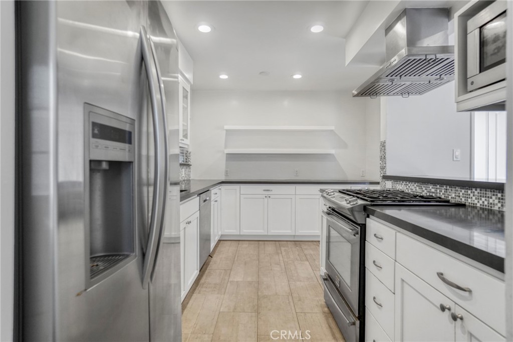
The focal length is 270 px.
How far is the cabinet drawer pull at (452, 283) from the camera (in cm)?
86.7
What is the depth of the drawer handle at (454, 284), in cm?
86.7
